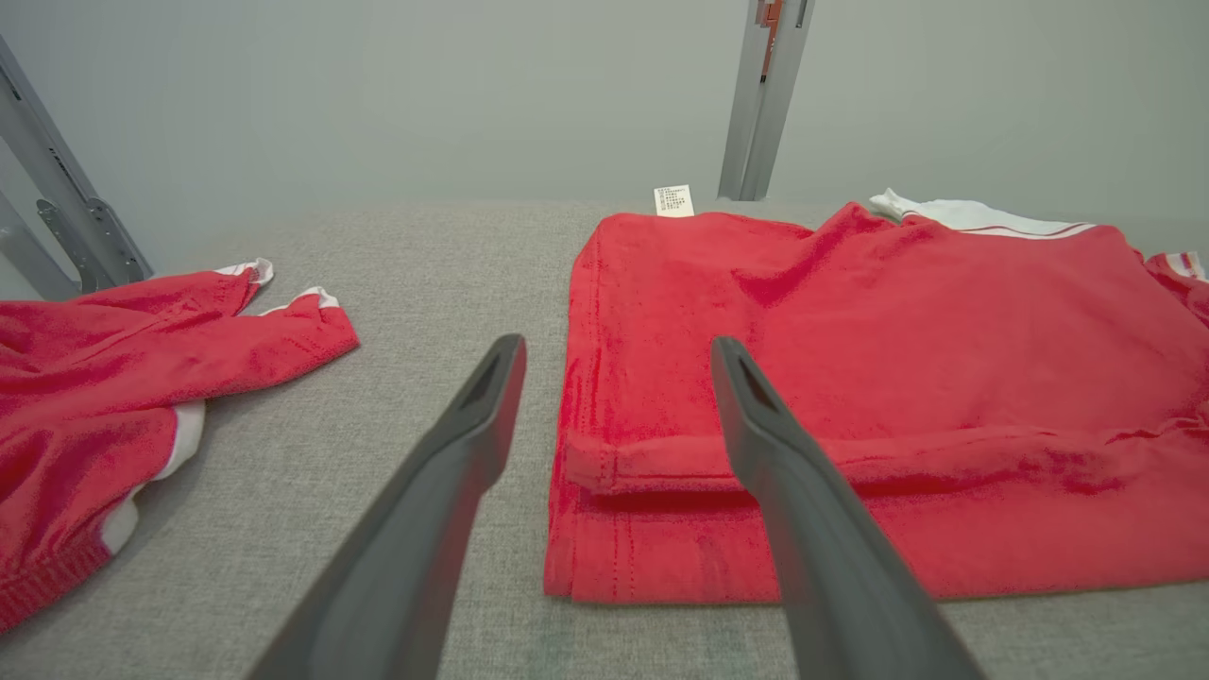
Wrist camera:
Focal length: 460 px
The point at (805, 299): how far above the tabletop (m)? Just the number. 0.000
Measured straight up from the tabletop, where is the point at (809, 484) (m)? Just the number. 0.102
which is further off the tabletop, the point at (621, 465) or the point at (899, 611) point at (899, 611)
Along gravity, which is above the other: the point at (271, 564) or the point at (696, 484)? point at (696, 484)
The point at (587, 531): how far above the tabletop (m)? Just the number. 0.015
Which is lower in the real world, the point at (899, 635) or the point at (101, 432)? point at (101, 432)
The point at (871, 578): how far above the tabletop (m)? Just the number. 0.107
